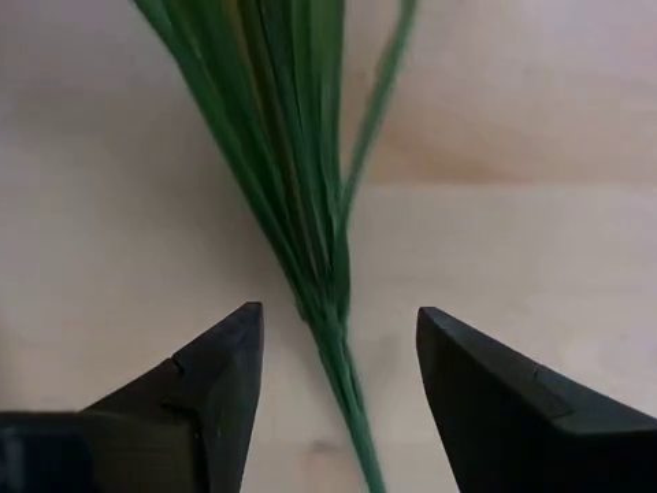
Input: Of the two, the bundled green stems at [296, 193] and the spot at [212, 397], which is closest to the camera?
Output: The spot at [212, 397]
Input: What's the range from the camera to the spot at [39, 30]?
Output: ~8.6 cm
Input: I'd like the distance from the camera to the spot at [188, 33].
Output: ~8.7 cm
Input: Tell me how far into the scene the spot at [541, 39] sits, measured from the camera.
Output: ~9.3 cm
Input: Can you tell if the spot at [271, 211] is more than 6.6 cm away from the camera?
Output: Yes
